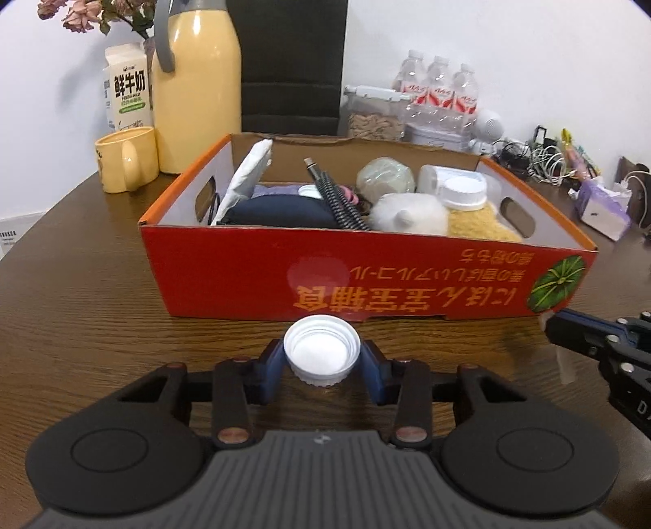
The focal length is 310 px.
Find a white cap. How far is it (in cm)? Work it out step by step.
Location: (322, 355)
Edges: (289, 364), (357, 334)
Apparent span = √((357 - 289)² + (364 - 334)²) = 74 px
Physical span ≈ 3.8 cm
Distance = focal length · physical span / apparent span = 310 · 3.8 / 74 = 15.9 cm
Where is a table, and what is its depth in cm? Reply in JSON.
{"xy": [81, 309], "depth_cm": 17.9}
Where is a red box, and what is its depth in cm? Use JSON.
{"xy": [366, 281], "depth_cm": 16.9}
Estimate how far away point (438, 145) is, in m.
0.518
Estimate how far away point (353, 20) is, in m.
0.464
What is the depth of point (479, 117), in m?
0.560
